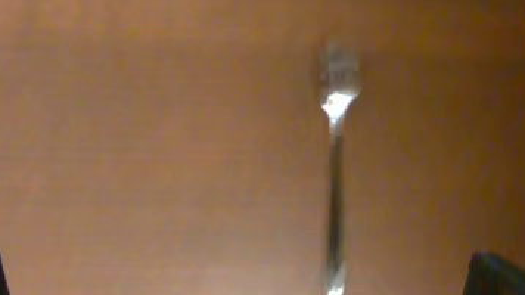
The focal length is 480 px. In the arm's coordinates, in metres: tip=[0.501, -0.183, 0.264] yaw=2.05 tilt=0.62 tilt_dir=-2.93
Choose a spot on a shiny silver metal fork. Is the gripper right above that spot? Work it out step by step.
Shiny silver metal fork: at (341, 62)
Where the gripper would land: (163, 202)
Gap right in the picture ≈ 0.140 m
Gap up in the picture ≈ 0.112 m
Picture right, in the arm's axes = (cos(yaw), sin(yaw)) = (cos(2.05), sin(2.05)) = (-0.461, 0.887)
Picture up, in the arm's axes = (-sin(yaw), cos(yaw)) = (-0.887, -0.461)
Move = gap right × picture right + gap up × picture up = 0.140 × (-0.461, 0.887) + 0.112 × (-0.887, -0.461) = (-0.164, 0.073) m
New position = tip + move = (0.501, -0.183) + (-0.164, 0.073) = (0.337, -0.110) m
Distance to move = √((-0.164)² + 0.073²) = 0.180 m
Lined up (within 0.02 m)? 0.180 ≥ 0.02, so no
